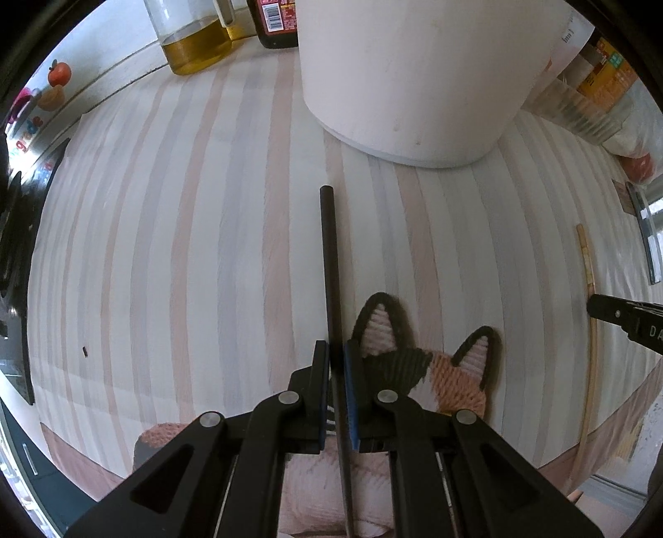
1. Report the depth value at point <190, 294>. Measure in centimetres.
12.4 centimetres.
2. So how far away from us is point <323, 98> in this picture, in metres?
0.109 metres.
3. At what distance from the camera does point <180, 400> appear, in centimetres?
11.3 centimetres.
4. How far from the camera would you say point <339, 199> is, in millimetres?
132 millimetres.
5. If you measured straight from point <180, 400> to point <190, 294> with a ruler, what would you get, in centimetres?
6.2 centimetres.
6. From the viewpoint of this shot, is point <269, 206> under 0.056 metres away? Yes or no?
No.
